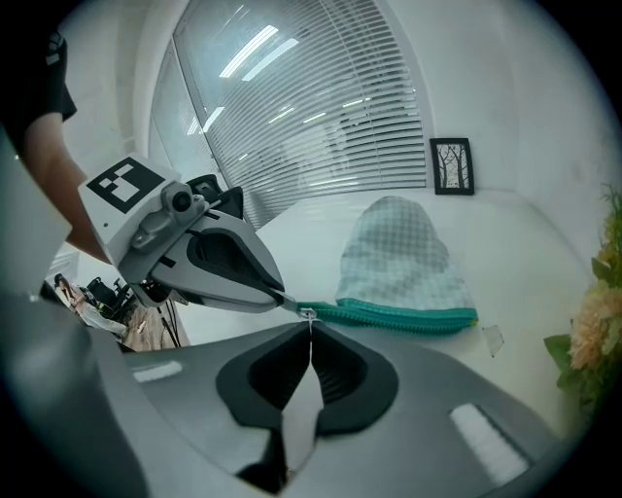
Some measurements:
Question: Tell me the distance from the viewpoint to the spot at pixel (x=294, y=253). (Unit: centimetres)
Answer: Looks like 30.6 cm.

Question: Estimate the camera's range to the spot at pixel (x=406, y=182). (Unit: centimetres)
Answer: About 41.9 cm from the camera.

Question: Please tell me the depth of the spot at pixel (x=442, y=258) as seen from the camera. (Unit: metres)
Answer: Roughly 0.147 m.

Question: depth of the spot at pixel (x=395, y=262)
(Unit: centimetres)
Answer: Around 16.5 cm.

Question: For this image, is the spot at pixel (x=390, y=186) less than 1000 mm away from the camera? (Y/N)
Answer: Y

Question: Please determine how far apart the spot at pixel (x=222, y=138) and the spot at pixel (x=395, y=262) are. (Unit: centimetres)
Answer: Just about 108.0 cm.

